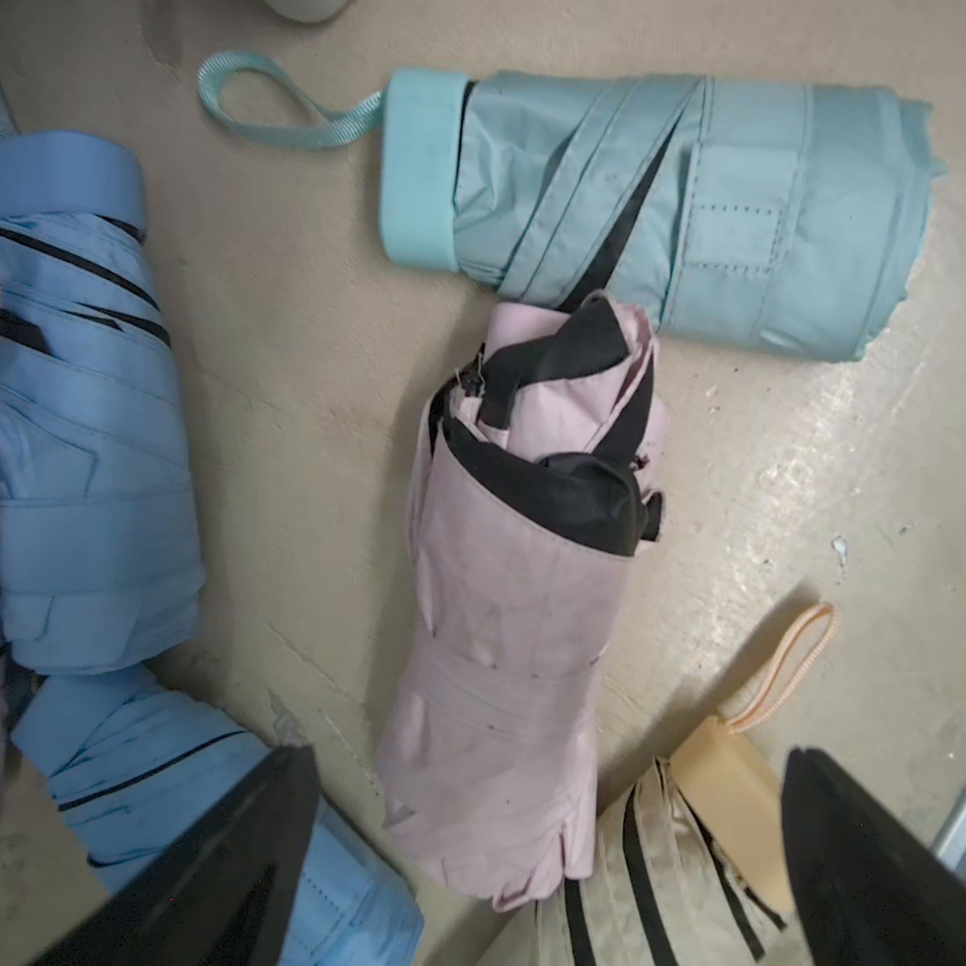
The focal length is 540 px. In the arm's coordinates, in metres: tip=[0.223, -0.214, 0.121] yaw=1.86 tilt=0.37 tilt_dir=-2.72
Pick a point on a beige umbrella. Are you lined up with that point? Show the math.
Beige umbrella: pixel (669, 855)
Where the gripper would land: (563, 650)
Error right in the picture ≈ 0.034 m
Error up in the picture ≈ -0.078 m
Picture right, in the arm's axes = (cos(yaw), sin(yaw)) = (cos(1.86), sin(1.86)) = (-0.285, 0.958)
Picture up, in the arm's axes = (-sin(yaw), cos(yaw)) = (-0.958, -0.285)
Move = error right × picture right + error up × picture up = 0.034 × (-0.285, 0.958) + (-0.078) × (-0.958, -0.285) = (0.065, 0.055) m
New position = tip + move = (0.223, -0.214) + (0.065, 0.055) = (0.288, -0.159) m
Distance to move = √(0.065² + 0.055²) = 0.085 m
Lined up (within 0.02 m)? 0.085 ≥ 0.02, so no
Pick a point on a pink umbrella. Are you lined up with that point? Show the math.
Pink umbrella: pixel (516, 601)
Where the gripper would land: (563, 650)
Error right in the picture ≈ -0.012 m
Error up in the picture ≈ 0.014 m
Picture right, in the arm's axes = (cos(yaw), sin(yaw)) = (cos(1.86), sin(1.86)) = (-0.285, 0.958)
Picture up, in the arm's axes = (-sin(yaw), cos(yaw)) = (-0.958, -0.285)
Move = error right × picture right + error up × picture up = -0.012 × (-0.285, 0.958) + 0.014 × (-0.958, -0.285) = (-0.010, -0.015) m
New position = tip + move = (0.223, -0.214) + (-0.010, -0.015) = (0.213, -0.229) m
Distance to move = √((-0.010)² + (-0.015)²) = 0.018 m
Lined up (within 0.02 m)? 0.018 < 0.02, so yes
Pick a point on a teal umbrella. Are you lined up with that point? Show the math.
Teal umbrella: pixel (685, 211)
Where the gripper would land: (563, 650)
Error right in the picture ≈ 0.033 m
Error up in the picture ≈ 0.111 m
Picture right, in the arm's axes = (cos(yaw), sin(yaw)) = (cos(1.86), sin(1.86)) = (-0.285, 0.958)
Picture up, in the arm's axes = (-sin(yaw), cos(yaw)) = (-0.958, -0.285)
Move = error right × picture right + error up × picture up = 0.033 × (-0.285, 0.958) + 0.111 × (-0.958, -0.285) = (-0.116, 0.000) m
New position = tip + move = (0.223, -0.214) + (-0.116, 0.000) = (0.107, -0.214) m
Distance to move = √((-0.116)² + 0.000²) = 0.116 m
Lined up (within 0.02 m)? 0.116 ≥ 0.02, so no
